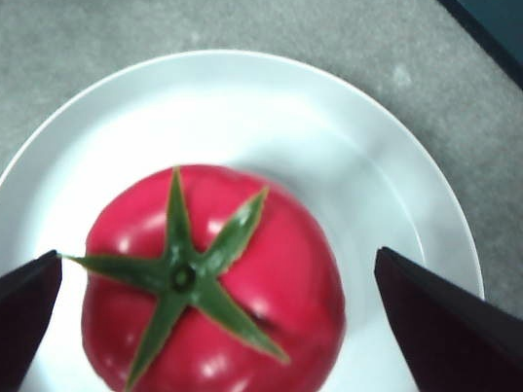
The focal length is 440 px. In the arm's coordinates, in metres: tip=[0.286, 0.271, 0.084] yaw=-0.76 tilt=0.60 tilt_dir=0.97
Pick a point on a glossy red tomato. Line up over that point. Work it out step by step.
Glossy red tomato: at (283, 280)
Going straight down, the gripper lands at: (222, 262)
Gap right in the image: about 0.018 m
Gap up in the image: about -0.004 m
Image right, in the arm's axes = (cos(yaw), sin(yaw)) = (cos(-0.76), sin(-0.76)) = (0.725, -0.689)
Image up, in the arm's axes = (-sin(yaw), cos(yaw)) = (0.689, 0.725)
Move = gap right * image right + gap up * image up = 0.018 * (0.725, -0.689) + (-0.004) * (0.689, 0.725) = (0.010, -0.015) m
Goal = tip + move = (0.286, 0.271) + (0.010, -0.015) = (0.296, 0.256) m
Length of the move = sqrt(0.010^2 + (-0.015)^2) = 0.018 m
Lined up before the move (within 0.02 m)? 0.018 < 0.02, so yes
